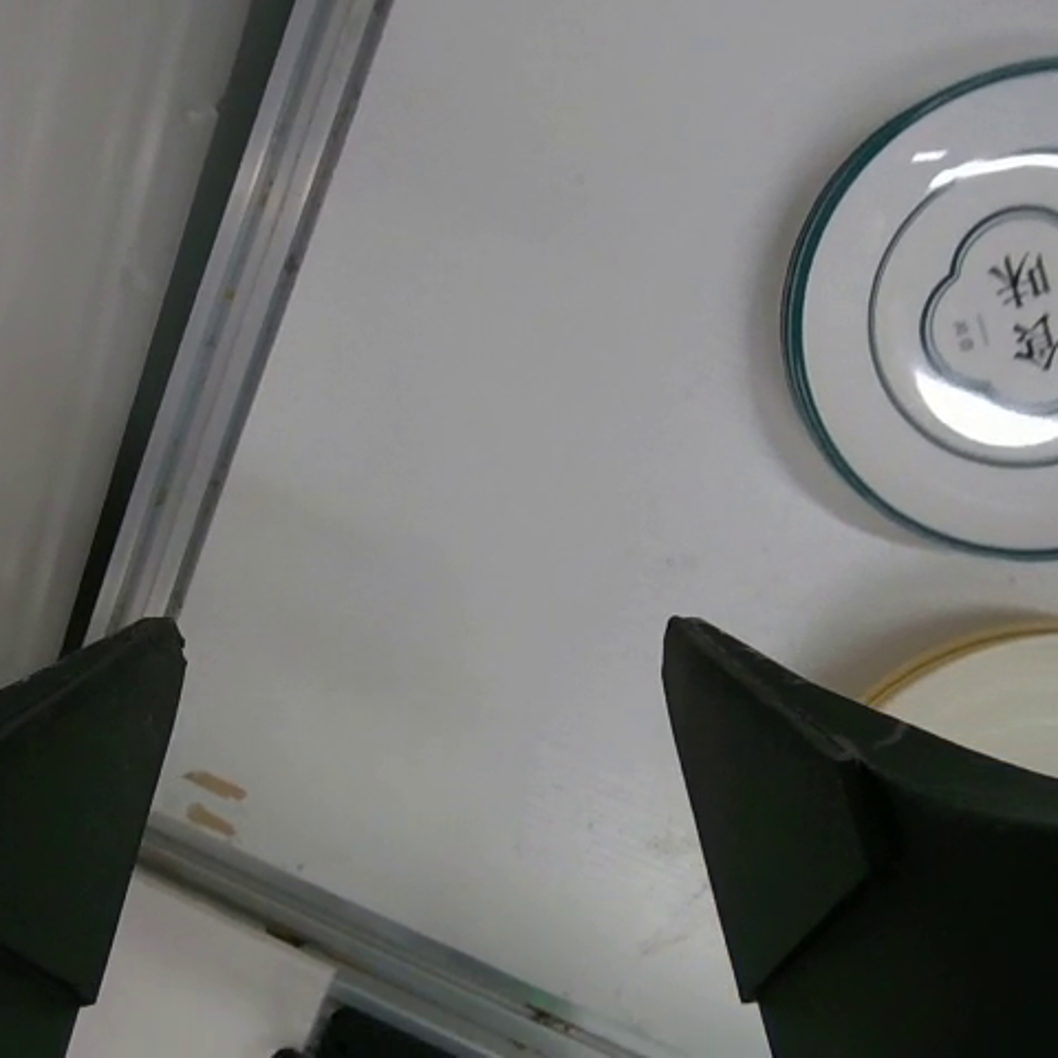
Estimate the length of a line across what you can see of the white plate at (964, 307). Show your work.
Physical span: about 17.0 cm
Edges: (965, 84), (965, 545)
Apparent span = 545 - 84 = 461 px
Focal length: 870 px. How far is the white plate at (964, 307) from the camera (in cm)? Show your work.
Depth = focal length * physical span / apparent span = 870 * 17.0 / 461 = 32.1 cm
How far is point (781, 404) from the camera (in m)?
0.354
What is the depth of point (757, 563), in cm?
36.3
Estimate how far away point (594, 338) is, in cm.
36.3
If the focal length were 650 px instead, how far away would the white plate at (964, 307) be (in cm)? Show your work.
Depth = focal length * physical span / apparent span = 650 * 17.0 / 461 = 24.0 cm
